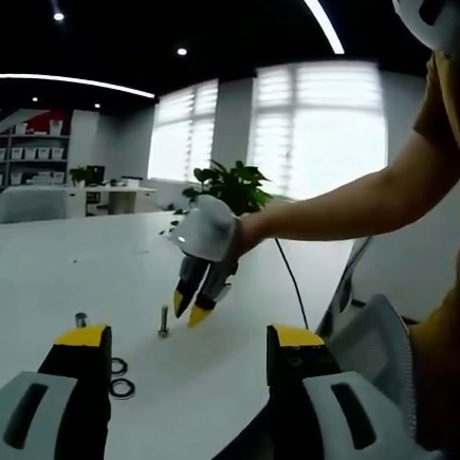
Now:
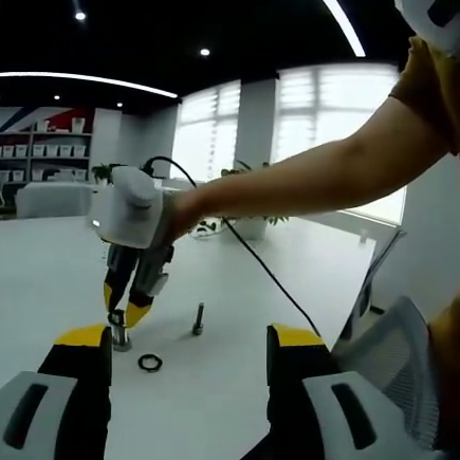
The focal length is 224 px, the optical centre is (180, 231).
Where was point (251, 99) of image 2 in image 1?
[228, 98]
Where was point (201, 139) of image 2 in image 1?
[177, 139]
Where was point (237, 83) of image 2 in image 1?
[214, 82]
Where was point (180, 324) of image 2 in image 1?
[153, 324]
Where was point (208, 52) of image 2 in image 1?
[185, 51]
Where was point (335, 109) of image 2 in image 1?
[312, 106]
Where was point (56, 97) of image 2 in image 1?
[34, 99]
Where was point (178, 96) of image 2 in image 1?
[155, 96]
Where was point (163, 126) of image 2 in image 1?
[140, 126]
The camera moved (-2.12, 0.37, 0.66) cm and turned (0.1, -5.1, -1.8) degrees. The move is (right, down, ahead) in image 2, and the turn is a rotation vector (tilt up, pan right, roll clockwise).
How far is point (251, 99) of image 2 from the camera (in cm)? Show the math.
Match in image 1: (228, 98)
Lens distortion: too large to triangulate
Depth ≈ 261.6 cm
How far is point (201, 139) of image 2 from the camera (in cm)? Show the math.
Match in image 1: (177, 139)
Lens distortion: too large to triangulate
Depth ≈ 362.1 cm
